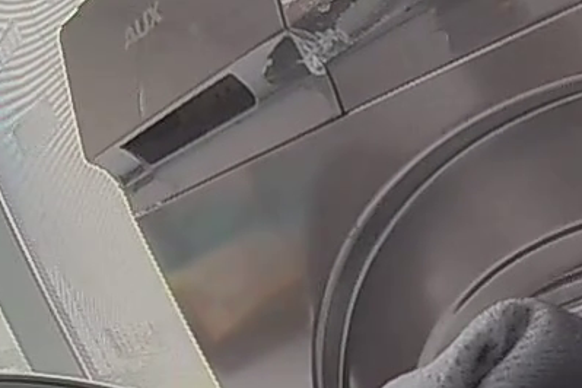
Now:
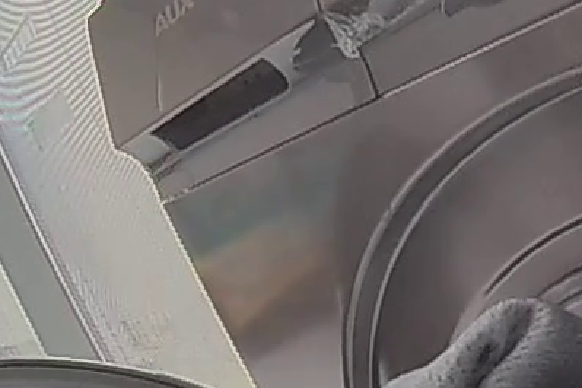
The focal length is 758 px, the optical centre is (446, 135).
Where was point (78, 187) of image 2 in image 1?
[59, 195]
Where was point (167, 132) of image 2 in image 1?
[137, 146]
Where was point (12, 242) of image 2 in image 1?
out of view
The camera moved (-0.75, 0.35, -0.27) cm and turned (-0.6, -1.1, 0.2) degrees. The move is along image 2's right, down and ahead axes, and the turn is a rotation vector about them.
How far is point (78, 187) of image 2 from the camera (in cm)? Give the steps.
Match in image 1: (59, 195)
Lens distortion: too large to triangulate
Depth ≈ 202.9 cm
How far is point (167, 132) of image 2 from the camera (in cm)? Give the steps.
Match in image 1: (137, 146)
Lens distortion: too large to triangulate
Depth ≈ 38.7 cm
